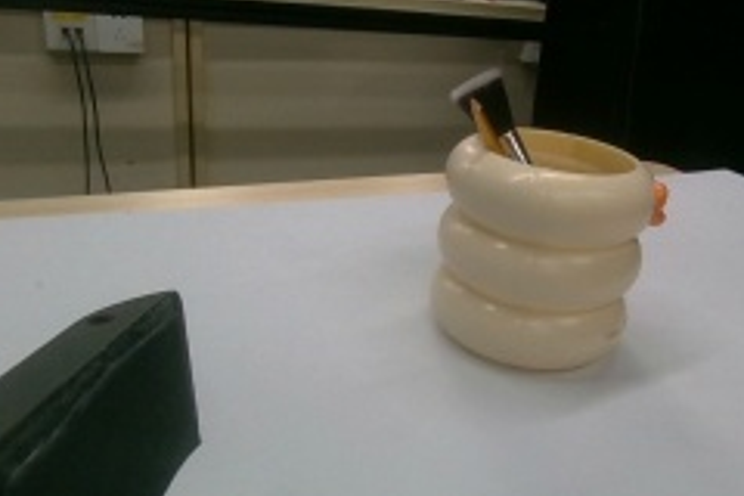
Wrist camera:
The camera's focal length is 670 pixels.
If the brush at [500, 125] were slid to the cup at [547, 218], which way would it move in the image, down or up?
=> Down.
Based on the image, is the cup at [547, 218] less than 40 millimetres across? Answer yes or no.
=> No.
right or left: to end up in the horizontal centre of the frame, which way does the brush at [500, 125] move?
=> Left.
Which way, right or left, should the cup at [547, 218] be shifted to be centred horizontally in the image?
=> Left.
